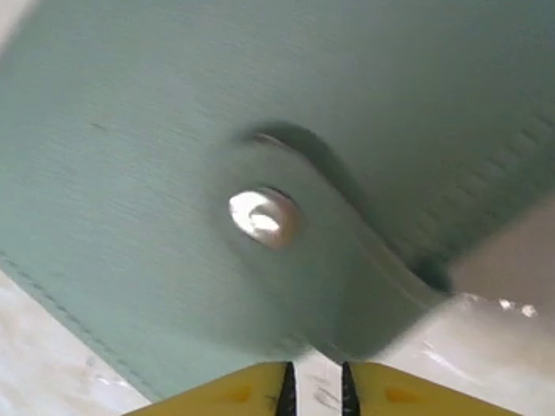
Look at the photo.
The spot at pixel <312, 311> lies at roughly 102 millimetres from the camera.
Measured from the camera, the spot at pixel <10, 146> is 108 millimetres away.
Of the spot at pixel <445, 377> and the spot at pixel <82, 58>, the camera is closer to the spot at pixel <82, 58>.
